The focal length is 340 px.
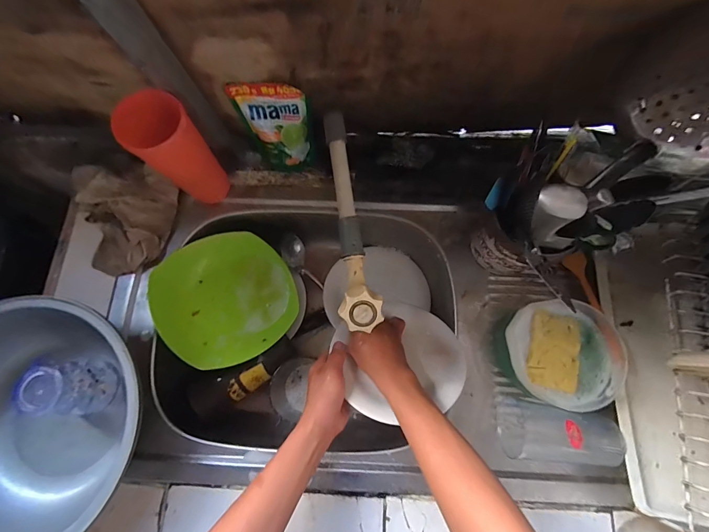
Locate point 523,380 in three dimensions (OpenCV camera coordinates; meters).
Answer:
(0.229, 0.155, 0.454)

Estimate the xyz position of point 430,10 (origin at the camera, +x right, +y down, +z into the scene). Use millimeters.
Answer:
(80, -269, 353)

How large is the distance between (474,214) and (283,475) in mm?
486

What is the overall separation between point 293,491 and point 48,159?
0.744 meters

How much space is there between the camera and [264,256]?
1.981 ft

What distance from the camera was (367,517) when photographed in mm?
452

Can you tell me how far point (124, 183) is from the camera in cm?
54.2

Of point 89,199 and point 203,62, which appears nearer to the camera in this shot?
point 203,62

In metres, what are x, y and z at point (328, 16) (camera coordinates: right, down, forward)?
(-0.028, -0.267, 0.360)

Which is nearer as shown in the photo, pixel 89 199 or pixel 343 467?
pixel 343 467

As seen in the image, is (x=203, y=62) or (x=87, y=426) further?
(x=87, y=426)

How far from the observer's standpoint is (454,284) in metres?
0.542

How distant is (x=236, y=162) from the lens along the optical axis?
594 millimetres

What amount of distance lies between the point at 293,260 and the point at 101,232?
0.326 metres

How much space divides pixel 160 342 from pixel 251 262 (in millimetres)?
191

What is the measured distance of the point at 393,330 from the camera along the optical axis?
49.7cm

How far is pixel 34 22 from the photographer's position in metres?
0.383

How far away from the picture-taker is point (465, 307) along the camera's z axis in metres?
0.533

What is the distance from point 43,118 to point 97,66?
0.913ft

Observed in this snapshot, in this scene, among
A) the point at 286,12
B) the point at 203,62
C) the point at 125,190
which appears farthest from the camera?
the point at 125,190

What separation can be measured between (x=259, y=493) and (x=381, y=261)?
42.5cm

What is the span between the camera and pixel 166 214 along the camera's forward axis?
0.565m

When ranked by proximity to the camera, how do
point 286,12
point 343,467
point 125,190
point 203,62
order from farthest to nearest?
1. point 125,190
2. point 343,467
3. point 203,62
4. point 286,12
